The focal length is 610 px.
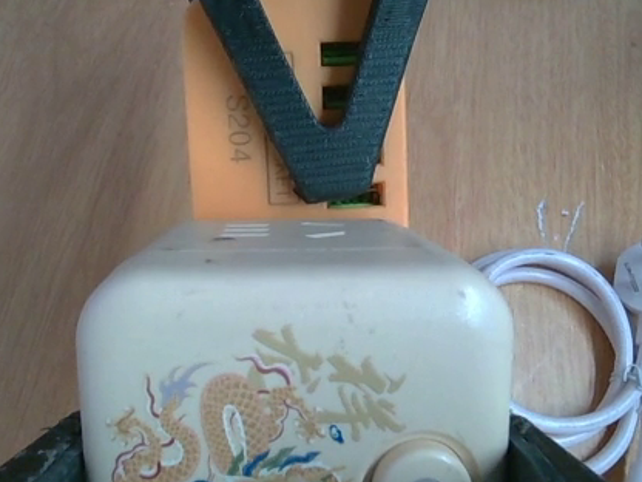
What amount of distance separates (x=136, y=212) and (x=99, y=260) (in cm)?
2.9

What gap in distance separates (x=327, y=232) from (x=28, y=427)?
20.0 centimetres

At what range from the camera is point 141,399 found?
0.073 meters

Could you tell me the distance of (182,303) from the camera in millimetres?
72

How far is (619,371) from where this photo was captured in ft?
0.908

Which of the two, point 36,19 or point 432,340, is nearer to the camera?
point 432,340

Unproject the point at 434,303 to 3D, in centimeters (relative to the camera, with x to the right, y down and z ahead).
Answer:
(1.4, 0.8, 7.5)

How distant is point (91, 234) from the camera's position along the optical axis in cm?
28.0

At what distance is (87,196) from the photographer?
0.287 meters

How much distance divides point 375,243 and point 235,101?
54 millimetres

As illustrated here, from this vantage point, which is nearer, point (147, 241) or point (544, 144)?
point (147, 241)

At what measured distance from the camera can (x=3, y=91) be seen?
302 mm

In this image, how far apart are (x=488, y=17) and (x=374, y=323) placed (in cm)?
33.2

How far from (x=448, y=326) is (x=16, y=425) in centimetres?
23.2

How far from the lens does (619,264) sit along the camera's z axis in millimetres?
291

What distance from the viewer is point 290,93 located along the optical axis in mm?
123

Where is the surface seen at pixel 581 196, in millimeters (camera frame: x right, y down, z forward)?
(136, -23, 322)

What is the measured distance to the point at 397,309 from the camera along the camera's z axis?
7.4 centimetres

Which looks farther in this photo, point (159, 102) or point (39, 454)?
point (159, 102)

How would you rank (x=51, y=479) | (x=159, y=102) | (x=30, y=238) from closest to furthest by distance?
(x=51, y=479) < (x=30, y=238) < (x=159, y=102)

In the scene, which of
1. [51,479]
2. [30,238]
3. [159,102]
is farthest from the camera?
[159,102]

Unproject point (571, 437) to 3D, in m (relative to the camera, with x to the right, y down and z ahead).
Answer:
(0.108, 0.085, 0.265)

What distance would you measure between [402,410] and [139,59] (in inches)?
11.48
